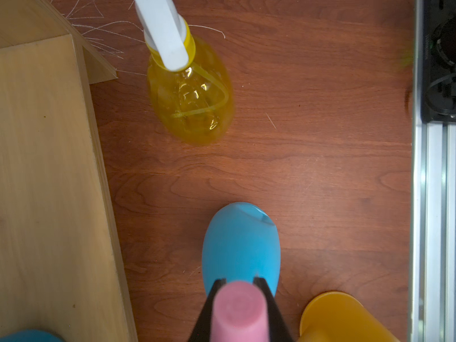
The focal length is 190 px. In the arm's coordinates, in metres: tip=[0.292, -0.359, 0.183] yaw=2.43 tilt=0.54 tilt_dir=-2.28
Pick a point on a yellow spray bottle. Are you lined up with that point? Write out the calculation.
Yellow spray bottle: pixel (189, 82)
Spot straight below the gripper: (241, 285)
Error right in the picture ≈ -0.044 m
Error up in the picture ≈ 0.129 m
Picture right, in the arm's axes = (cos(yaw), sin(yaw)) = (cos(2.43), sin(2.43)) = (-0.757, 0.653)
Picture up, in the arm's axes = (-sin(yaw), cos(yaw)) = (-0.653, -0.757)
Move = error right * picture right + error up * picture up = -0.044 * (-0.757, 0.653) + 0.129 * (-0.653, -0.757) = (-0.051, -0.126) m
New position = tip + move = (0.292, -0.359) + (-0.051, -0.126) = (0.241, -0.485) m
Length of the move = sqrt((-0.051)^2 + (-0.126)^2) = 0.136 m
Lined up (within 0.02 m)? 0.136 >= 0.02, so no
